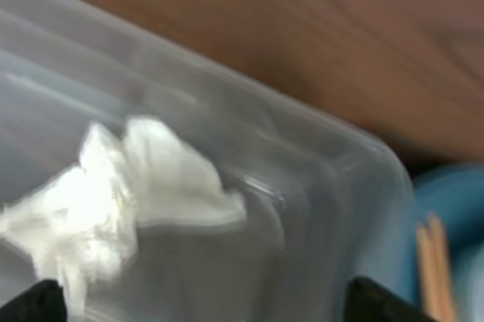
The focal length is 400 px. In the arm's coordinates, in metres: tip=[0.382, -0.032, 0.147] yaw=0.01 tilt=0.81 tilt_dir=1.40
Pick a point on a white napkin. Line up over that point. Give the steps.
White napkin: at (142, 183)
Where the gripper would land: (150, 299)
Offset right in the picture ≈ -0.009 m
Offset up in the picture ≈ 0.062 m
Picture right, in the arm's axes = (cos(yaw), sin(yaw)) = (cos(0.01), sin(0.01)) = (1.000, 0.010)
Picture up, in the arm's axes = (-sin(yaw), cos(yaw)) = (-0.010, 1.000)
Move = offset right × picture right + offset up × picture up = -0.009 × (1.000, 0.010) + 0.062 × (-0.010, 1.000) = (-0.010, 0.062) m
Goal = tip + move = (0.382, -0.032) + (-0.010, 0.062) = (0.372, 0.030) m
Length of the move = √((-0.010)² + 0.062²) = 0.063 m
Already lined up (within 0.02 m)? 0.063 ≥ 0.02, so no
